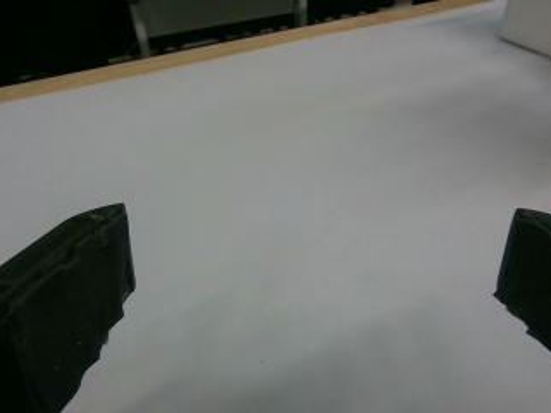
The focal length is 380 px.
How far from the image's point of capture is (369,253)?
0.664 feet

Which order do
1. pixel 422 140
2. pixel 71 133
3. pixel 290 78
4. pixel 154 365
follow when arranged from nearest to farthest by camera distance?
1. pixel 154 365
2. pixel 422 140
3. pixel 71 133
4. pixel 290 78

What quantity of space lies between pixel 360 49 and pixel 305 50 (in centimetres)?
6.3

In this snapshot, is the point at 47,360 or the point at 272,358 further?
the point at 272,358

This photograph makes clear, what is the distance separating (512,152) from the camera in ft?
0.878

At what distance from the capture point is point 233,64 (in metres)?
0.400

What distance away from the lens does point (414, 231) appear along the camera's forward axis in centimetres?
21.3

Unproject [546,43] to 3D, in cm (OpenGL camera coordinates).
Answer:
(28.3, 17.0, -38.3)

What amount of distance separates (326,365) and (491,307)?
86 mm

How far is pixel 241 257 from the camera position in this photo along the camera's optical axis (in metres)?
0.203

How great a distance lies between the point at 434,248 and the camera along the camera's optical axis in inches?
8.01

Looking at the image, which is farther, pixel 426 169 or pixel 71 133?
pixel 71 133

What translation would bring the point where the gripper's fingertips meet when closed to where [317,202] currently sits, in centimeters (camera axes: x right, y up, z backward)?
(1.5, 1.0, -12.1)

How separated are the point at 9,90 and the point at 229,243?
36.5cm

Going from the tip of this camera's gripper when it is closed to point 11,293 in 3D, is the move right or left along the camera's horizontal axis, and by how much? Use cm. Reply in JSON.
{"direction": "left", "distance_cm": 5.1}

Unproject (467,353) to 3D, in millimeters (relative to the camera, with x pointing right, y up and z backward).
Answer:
(83, -64, -159)

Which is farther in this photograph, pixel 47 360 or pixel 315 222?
pixel 315 222

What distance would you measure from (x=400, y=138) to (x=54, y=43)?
5.722 feet

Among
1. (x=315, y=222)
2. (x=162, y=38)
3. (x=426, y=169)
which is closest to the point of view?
(x=315, y=222)

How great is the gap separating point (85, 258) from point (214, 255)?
0.446 ft

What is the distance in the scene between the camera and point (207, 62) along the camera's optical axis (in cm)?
40.6

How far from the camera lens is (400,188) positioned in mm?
242

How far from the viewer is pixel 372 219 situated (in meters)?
0.221

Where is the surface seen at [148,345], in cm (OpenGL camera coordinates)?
(-5.7, -6.2, -16.8)

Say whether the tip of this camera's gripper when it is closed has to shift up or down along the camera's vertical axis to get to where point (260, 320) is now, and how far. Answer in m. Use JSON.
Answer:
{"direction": "down", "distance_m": 0.046}

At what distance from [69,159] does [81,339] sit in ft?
0.803

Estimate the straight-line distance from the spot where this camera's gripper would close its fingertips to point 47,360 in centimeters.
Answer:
7.3
